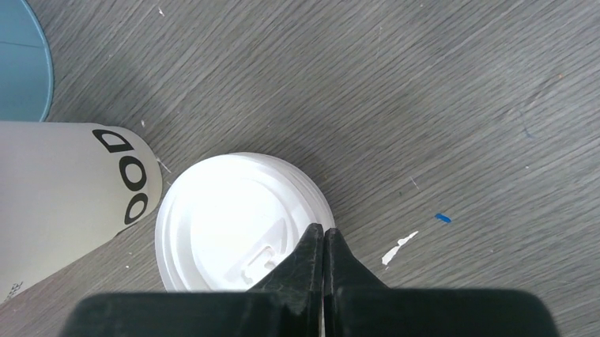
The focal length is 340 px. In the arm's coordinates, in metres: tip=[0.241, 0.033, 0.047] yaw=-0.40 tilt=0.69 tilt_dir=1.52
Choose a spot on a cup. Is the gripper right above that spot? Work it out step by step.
Cup: pixel (82, 181)
Where the gripper would land: (344, 211)
Offset right in the picture: about -0.107 m
Offset up in the picture: about 0.023 m
Picture right, in the arm's axes = (cos(yaw), sin(yaw)) = (cos(-0.40), sin(-0.40)) = (0.921, -0.389)
Picture up, in the arm's axes = (-sin(yaw), cos(yaw)) = (0.389, 0.921)
Move = offset right * picture right + offset up * picture up = -0.107 * (0.921, -0.389) + 0.023 * (0.389, 0.921) = (-0.090, 0.063) m
Goal = tip + move = (0.241, 0.033) + (-0.090, 0.063) = (0.151, 0.096) m
Distance to move = sqrt((-0.090)^2 + 0.063^2) = 0.110 m
Lined up (within 0.02 m)? 0.110 >= 0.02, so no
